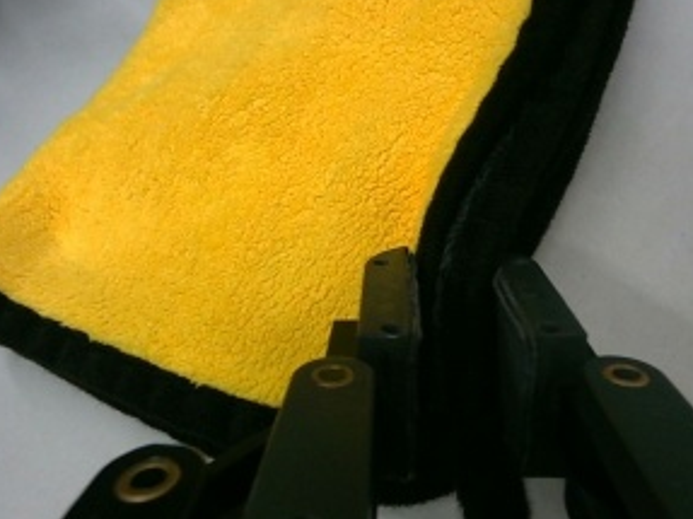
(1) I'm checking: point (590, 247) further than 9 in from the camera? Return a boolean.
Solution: False
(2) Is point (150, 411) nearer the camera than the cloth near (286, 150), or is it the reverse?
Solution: Point (150, 411)
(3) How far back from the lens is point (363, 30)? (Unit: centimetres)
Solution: Roughly 15.8 cm
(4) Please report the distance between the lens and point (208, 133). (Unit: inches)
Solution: Roughly 6.4 in
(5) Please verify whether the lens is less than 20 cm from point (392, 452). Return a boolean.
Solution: True
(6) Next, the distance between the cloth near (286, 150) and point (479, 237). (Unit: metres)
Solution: Roughly 0.068 m
